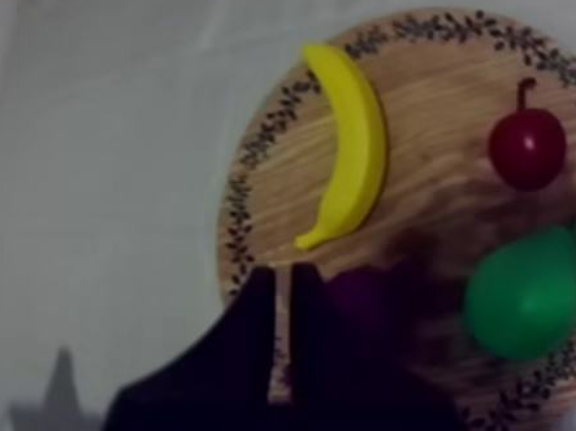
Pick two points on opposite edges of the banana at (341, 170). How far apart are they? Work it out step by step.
Physical span: about 12.7 cm
Edges: (339, 235), (345, 52)
Span in the image = sqrt((345 - 339)^2 + (235 - 52)^2) = 183 px
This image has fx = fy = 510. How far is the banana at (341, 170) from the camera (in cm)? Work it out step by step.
Distance from the camera = focal length * physical span / span in the image = 510 * 12.7 / 183 = 35.4 cm
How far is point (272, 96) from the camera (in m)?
0.394
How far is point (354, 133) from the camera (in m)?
0.326
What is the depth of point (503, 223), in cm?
29.8
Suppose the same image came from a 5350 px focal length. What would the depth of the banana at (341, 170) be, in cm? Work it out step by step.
Distance from the camera = focal length * physical span / span in the image = 5350 * 12.7 / 183 = 371.3 cm
